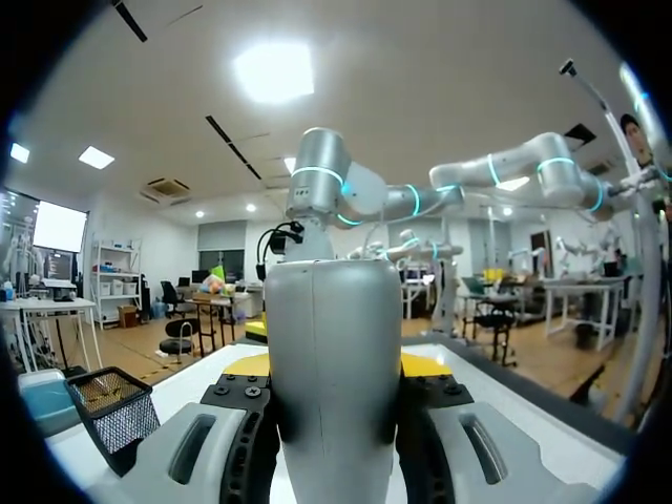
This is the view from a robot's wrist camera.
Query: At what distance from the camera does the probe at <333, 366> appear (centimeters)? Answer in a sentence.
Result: In this image, the depth of the probe at <333, 366> is roughly 6.7 cm.
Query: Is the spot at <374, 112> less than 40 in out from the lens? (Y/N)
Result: N
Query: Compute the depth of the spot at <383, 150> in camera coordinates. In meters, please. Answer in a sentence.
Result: The camera is separated from the spot at <383, 150> by 2.719 m.
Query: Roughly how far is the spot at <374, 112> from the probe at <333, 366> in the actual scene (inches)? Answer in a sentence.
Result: distance from the spot at <374, 112> to the probe at <333, 366> is roughly 98.0 in
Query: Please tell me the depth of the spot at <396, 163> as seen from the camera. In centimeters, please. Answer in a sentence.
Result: The spot at <396, 163> lies at roughly 303.9 cm from the camera.
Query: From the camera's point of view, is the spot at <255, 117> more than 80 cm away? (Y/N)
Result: Y
